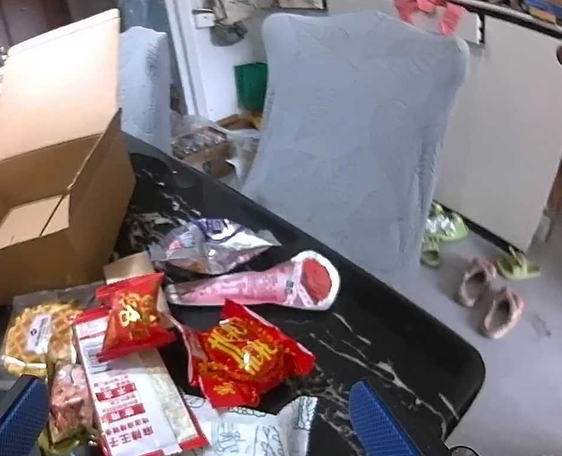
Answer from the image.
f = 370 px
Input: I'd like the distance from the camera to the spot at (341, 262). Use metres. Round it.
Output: The spot at (341, 262) sits 0.36 m from the camera.
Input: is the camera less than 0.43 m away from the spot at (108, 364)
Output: Yes
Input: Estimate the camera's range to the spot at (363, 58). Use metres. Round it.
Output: The camera sees the spot at (363, 58) at a depth of 0.63 m.
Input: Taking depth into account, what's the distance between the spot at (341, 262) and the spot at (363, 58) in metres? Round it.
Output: A straight line from the spot at (341, 262) to the spot at (363, 58) would be 0.46 m long.
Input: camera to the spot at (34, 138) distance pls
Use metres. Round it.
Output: The spot at (34, 138) appears at a camera distance of 0.44 m.
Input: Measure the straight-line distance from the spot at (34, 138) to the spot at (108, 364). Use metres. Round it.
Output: Straight-line distance, the spot at (34, 138) to the spot at (108, 364): 0.41 m.
